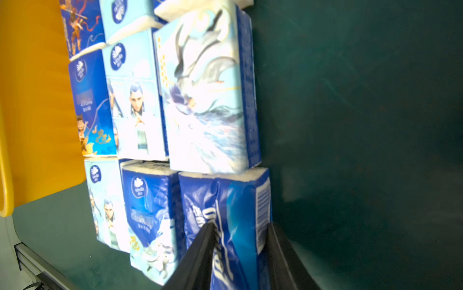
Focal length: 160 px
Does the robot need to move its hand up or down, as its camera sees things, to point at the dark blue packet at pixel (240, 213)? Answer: Up
